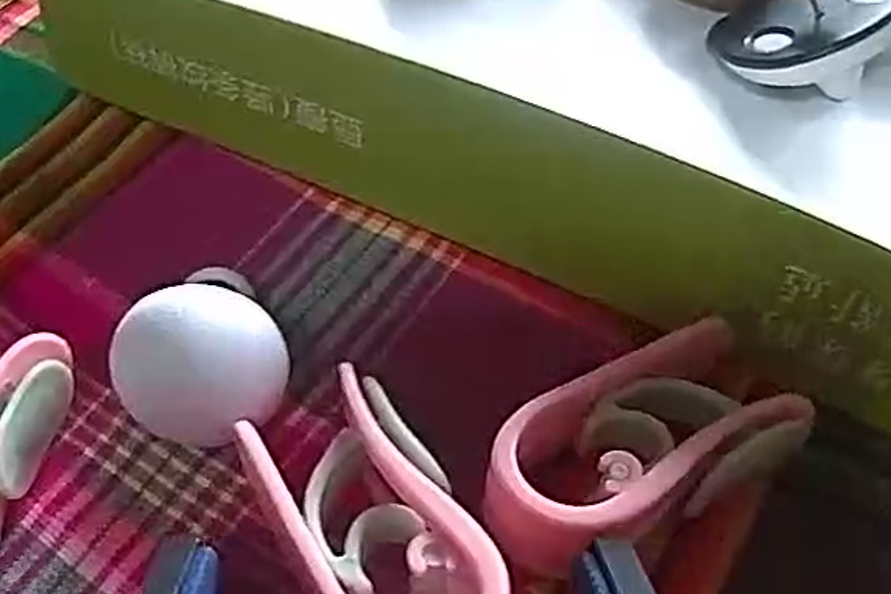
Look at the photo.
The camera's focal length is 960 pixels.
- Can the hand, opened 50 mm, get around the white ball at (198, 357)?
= yep
